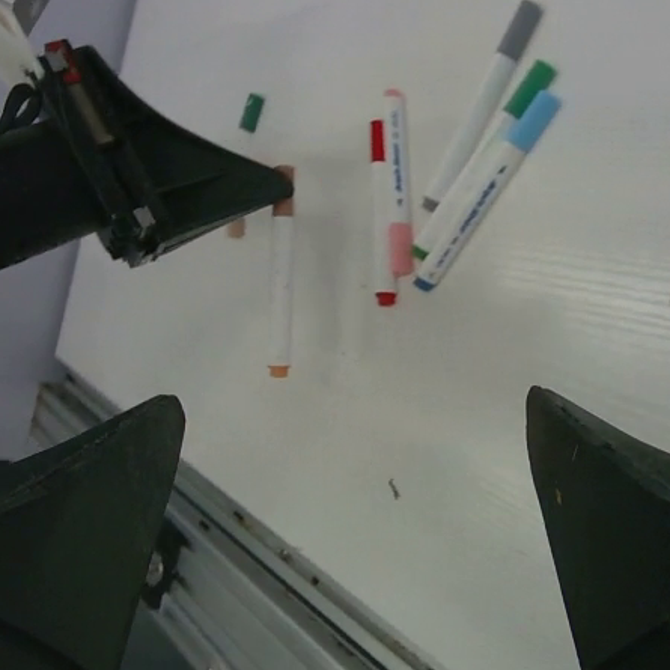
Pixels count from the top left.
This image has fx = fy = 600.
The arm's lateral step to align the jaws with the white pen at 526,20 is 3 in right.
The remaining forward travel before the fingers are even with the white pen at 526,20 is 10 in.
